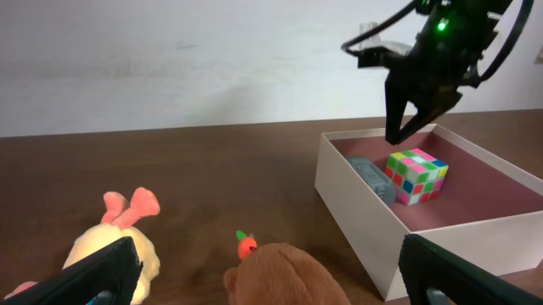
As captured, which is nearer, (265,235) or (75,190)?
(265,235)

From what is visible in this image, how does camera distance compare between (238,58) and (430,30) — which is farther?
(238,58)

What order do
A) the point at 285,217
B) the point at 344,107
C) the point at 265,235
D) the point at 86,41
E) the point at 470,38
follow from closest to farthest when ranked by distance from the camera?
the point at 470,38 < the point at 265,235 < the point at 285,217 < the point at 86,41 < the point at 344,107

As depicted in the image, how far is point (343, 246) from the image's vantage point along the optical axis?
32.6cm

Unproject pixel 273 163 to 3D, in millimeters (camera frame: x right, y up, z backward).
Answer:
(2, -19, -487)

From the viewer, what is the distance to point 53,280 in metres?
0.064

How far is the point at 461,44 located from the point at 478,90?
1.956 ft

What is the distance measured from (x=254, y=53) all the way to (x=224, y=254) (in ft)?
1.341

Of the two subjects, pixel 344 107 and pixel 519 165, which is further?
pixel 344 107

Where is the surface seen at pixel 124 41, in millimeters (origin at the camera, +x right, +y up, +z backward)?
(-277, 208, -510)

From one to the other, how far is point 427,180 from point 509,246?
0.415 feet

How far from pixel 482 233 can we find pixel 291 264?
18.0cm

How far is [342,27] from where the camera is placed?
1.883ft

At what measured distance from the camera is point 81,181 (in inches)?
16.71

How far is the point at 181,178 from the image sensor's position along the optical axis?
1.445ft

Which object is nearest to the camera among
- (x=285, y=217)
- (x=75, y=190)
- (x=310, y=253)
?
(x=310, y=253)

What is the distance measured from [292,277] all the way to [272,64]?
18.99 inches

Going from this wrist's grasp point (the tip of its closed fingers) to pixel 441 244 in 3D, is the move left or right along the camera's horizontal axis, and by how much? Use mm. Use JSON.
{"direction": "right", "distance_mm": 146}

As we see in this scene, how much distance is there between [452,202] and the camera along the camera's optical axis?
39.5 centimetres

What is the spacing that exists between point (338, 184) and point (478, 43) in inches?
7.93

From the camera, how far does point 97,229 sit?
0.244 meters

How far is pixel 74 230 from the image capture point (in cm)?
33.6

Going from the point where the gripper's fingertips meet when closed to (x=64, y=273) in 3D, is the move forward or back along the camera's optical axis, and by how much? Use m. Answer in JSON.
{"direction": "back", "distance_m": 0.028}

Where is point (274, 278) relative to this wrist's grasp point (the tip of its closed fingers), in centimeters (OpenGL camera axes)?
(0.2, -5.3, -9.4)

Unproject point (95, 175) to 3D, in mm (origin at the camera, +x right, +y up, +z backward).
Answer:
(-284, -36, -439)

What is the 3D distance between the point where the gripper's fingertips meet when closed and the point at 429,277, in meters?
0.049

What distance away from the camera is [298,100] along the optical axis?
0.633m
